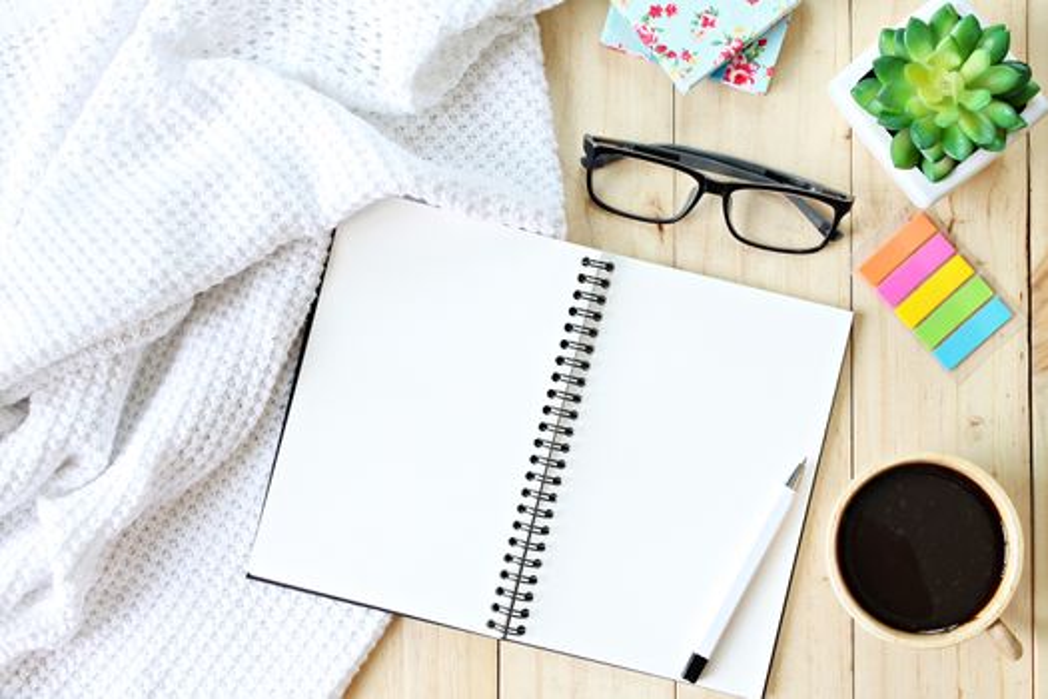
How far is it from the coffee cup at x=927, y=554 over to the eyeglasses at x=687, y=182?
Answer:
22.5 centimetres
Can u tell how long the blank notebook page at x=414, y=414 is
Answer:
20.0 centimetres
I'd like to know the width of the blank notebook page at x=414, y=414.
Answer:
12.3 centimetres
Quick question, how long is the eyeglasses at x=687, y=182?
Answer:
13.6 centimetres
What's the coffee cup at x=927, y=554's width?
Answer:
9.6 centimetres
